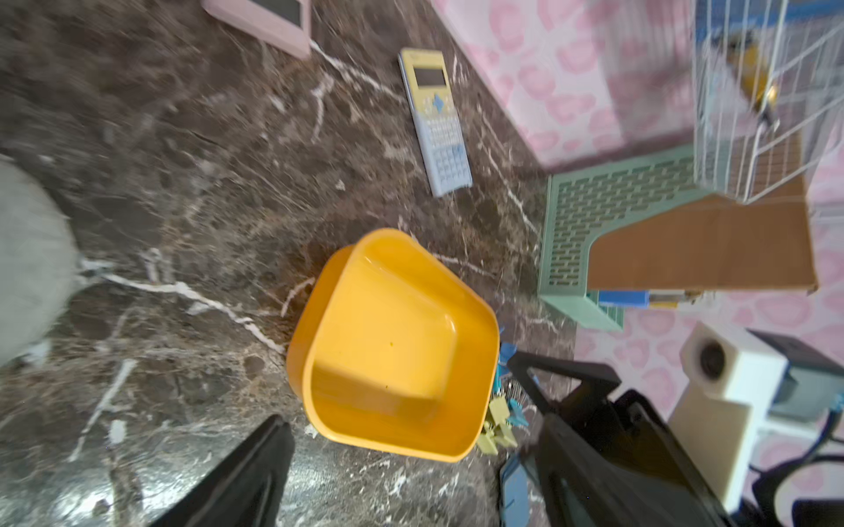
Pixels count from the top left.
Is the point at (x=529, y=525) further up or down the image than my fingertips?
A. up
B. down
B

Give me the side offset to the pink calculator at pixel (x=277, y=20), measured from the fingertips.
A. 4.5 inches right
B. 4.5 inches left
B

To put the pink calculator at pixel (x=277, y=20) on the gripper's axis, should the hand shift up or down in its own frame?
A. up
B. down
A

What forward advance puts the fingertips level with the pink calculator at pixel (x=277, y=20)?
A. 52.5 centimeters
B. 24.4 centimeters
B

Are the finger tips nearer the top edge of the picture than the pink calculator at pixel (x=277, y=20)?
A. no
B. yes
A

